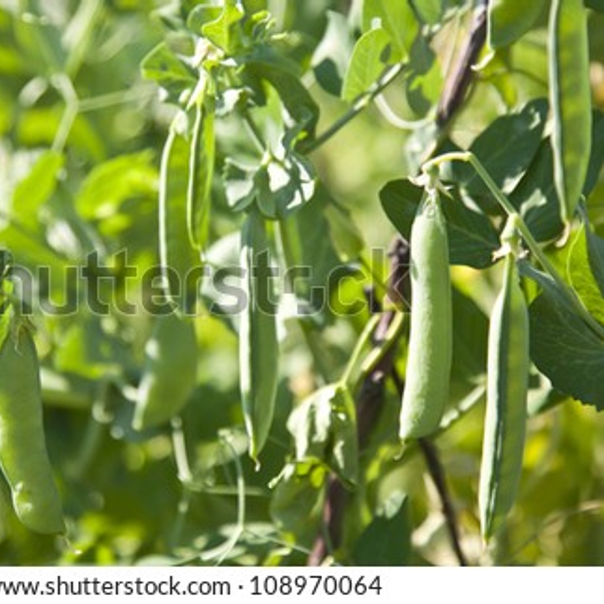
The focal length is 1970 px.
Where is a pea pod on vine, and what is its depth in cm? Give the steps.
Position in the image: (429, 322)
Edges: (421, 436), (432, 186)
Size in the image = √((432 - 421)² + (436 - 186)²) = 250 px
Actual size ≈ 7.2 cm
Distance from the camera = focal length · actual size / size in the image = 1970 · 7.2 / 250 = 56.7 cm
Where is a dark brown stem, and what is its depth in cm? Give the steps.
Position in the image: (363, 410)
Edges: (318, 563), (401, 238)
Size in the image = √((401 - 318)² + (563 - 238)²) = 335 px
Actual size ≈ 11.4 cm
Distance from the camera = focal length · actual size / size in the image = 1970 · 11.4 / 335 = 67.0 cm
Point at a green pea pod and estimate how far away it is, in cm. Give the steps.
Position in the image: (505, 402)
Edges: (487, 537), (513, 260)
Size in the image = √((513 - 487)² + (537 - 260)²) = 278 px
Actual size ≈ 7.9 cm
Distance from the camera = focal length · actual size / size in the image = 1970 · 7.9 / 278 = 56.0 cm
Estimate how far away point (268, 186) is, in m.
0.62
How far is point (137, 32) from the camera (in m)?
0.87
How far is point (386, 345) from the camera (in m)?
0.65
